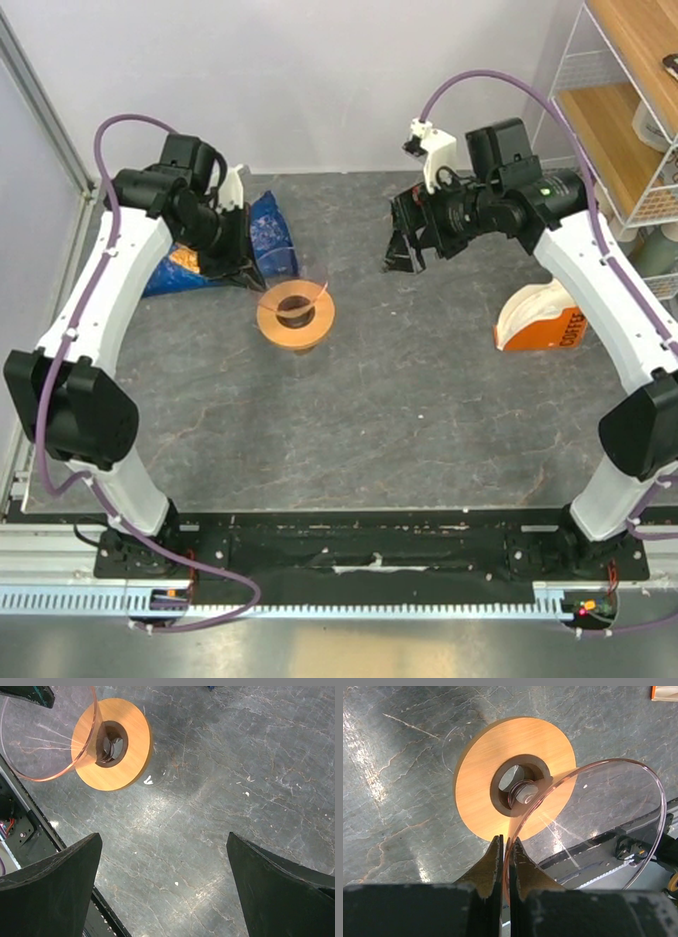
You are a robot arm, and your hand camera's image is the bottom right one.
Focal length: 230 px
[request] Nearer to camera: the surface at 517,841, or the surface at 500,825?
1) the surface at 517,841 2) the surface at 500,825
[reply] 1)
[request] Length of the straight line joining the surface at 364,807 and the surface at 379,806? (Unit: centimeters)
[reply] 1.7 centimeters.
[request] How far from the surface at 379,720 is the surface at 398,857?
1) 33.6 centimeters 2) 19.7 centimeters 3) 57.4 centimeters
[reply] 2)
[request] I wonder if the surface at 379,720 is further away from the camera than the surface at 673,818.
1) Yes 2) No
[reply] 2)
